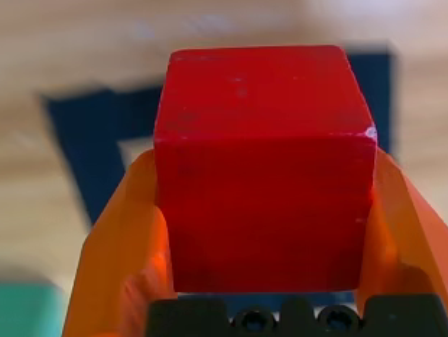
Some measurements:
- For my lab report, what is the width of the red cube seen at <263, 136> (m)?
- The red cube seen at <263, 136> is roughly 0.039 m across.
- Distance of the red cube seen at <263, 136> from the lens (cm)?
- The camera is separated from the red cube seen at <263, 136> by 10.0 cm.
